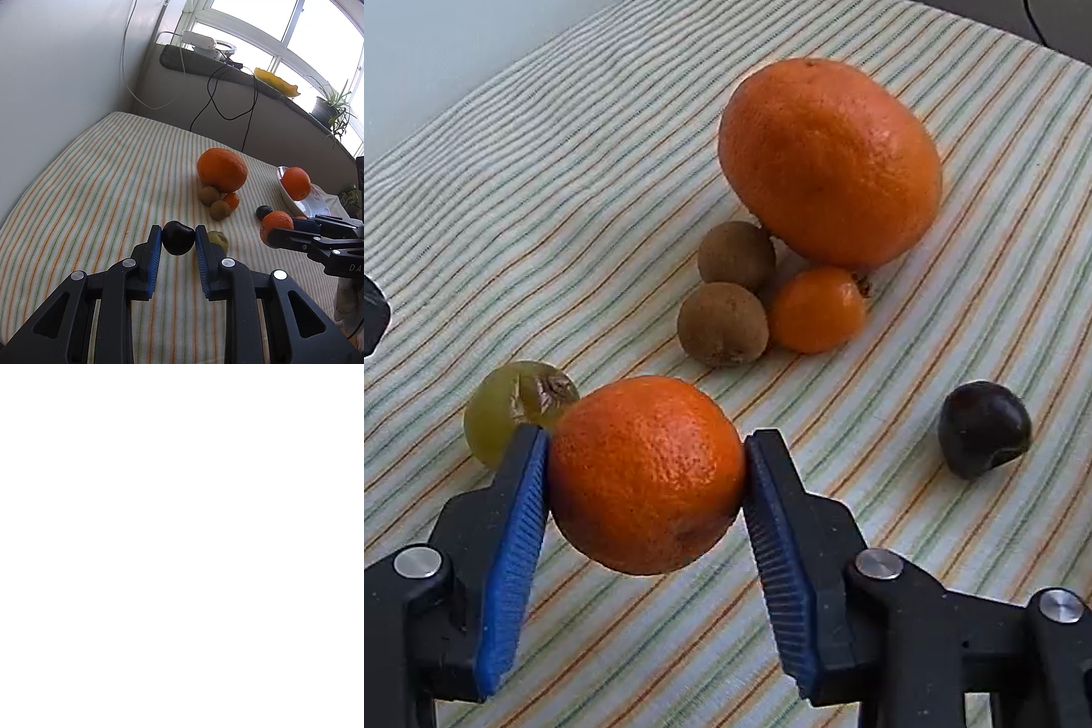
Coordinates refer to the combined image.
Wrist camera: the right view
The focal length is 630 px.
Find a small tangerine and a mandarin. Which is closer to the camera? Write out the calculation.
Small tangerine: pixel (816, 311), depth ≈ 17.5 cm
Mandarin: pixel (646, 473), depth ≈ 9.9 cm
Depths: 9.9 < 17.5
Answer: mandarin
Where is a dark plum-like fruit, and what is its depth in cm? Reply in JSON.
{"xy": [984, 430], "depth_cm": 13.5}
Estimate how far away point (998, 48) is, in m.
0.250
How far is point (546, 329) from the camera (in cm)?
21.5
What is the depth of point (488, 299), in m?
0.232
